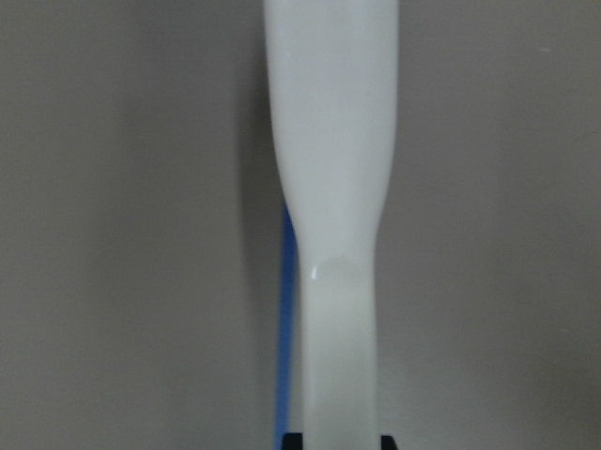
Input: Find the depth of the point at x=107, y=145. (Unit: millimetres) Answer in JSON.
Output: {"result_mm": 281}
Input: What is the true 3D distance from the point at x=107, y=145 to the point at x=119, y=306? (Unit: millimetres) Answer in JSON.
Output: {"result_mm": 111}
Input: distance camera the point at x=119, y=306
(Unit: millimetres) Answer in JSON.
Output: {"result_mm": 305}
